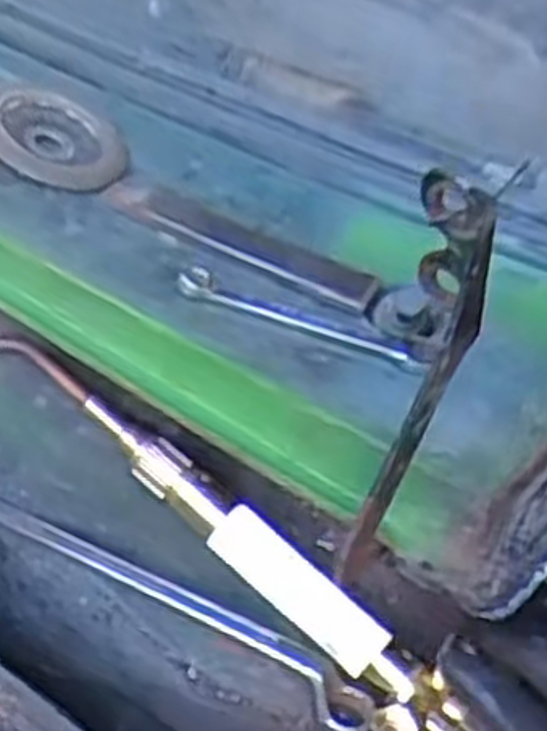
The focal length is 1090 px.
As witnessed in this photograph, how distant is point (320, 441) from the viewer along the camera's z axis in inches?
19.42

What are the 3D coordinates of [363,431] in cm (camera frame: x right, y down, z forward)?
(3.9, 3.0, 48.2)

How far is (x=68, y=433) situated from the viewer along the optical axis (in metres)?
0.59

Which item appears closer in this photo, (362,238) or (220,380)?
(220,380)

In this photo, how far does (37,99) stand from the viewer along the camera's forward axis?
23.96 inches

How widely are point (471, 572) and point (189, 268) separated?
0.645ft

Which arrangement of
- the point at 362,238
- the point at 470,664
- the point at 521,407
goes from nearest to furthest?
the point at 470,664 → the point at 521,407 → the point at 362,238

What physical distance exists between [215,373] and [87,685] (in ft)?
0.50

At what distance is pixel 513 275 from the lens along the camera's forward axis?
0.59m

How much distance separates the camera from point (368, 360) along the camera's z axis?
0.53 metres

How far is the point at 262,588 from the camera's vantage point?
550 mm

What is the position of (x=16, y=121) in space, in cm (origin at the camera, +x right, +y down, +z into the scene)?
(-13.5, -12.5, 58.4)

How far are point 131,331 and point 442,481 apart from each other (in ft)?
0.52

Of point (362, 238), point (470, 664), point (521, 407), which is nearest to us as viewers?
point (470, 664)

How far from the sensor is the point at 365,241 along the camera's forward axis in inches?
23.03

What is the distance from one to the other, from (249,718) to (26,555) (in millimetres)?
134

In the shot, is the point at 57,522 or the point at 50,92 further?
the point at 50,92

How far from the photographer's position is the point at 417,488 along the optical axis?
0.48 metres

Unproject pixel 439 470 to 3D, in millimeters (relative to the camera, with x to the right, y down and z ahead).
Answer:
(72, 46, 478)

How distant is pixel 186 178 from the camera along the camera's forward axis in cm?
60.5

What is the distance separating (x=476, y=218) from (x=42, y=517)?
0.27 m

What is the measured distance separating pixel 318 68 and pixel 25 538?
304 millimetres

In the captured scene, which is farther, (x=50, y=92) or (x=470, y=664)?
(x=50, y=92)
